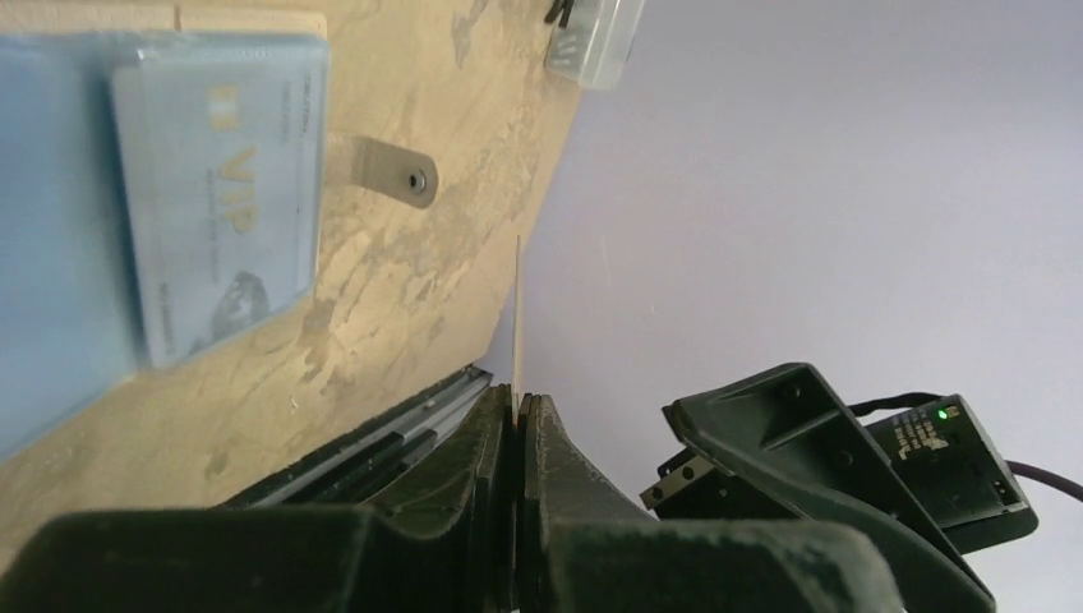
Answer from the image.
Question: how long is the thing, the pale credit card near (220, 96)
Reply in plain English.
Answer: From one end to the other, the pale credit card near (220, 96) is roughly 9.2 centimetres.

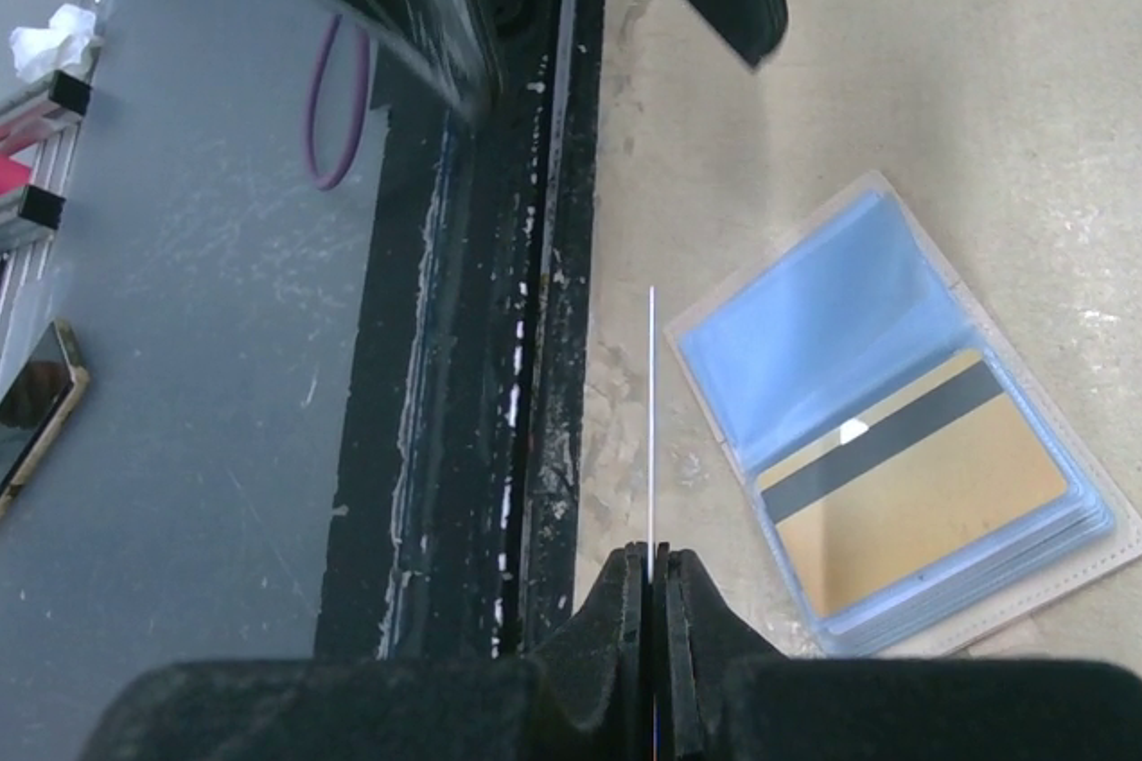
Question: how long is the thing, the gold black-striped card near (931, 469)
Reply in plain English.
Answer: From one end to the other, the gold black-striped card near (931, 469) is roughly 8.5 centimetres.

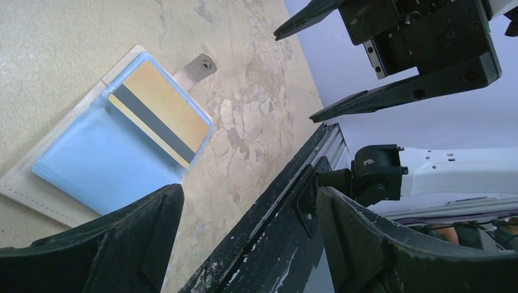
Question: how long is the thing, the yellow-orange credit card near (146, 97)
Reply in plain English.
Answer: From one end to the other, the yellow-orange credit card near (146, 97) is roughly 8.6 centimetres.

